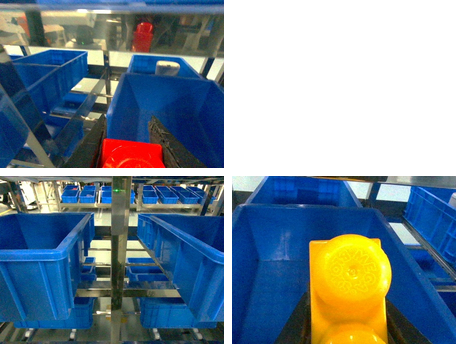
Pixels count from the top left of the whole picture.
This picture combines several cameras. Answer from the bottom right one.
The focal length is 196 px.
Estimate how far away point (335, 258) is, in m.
0.067
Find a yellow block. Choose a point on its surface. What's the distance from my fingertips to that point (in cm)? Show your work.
Where the fingertips would meet: pixel (342, 301), depth ≈ 10.0 cm
Yellow block: pixel (349, 295), depth ≈ 6.6 cm
Forward = object depth − fingertip depth = 6.6 − 10.0 = -3.4 cm
Right of the fingertips ≈ -0.1 cm
Down from the fingertips ≈ -1.0 cm
Straight-line distance = √(forward² + right² + down²) = √((-3.4)² + (-0.1)² + (-1.0)²) = 3.5 cm
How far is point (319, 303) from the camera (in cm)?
7.4
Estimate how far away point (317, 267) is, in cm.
6.8
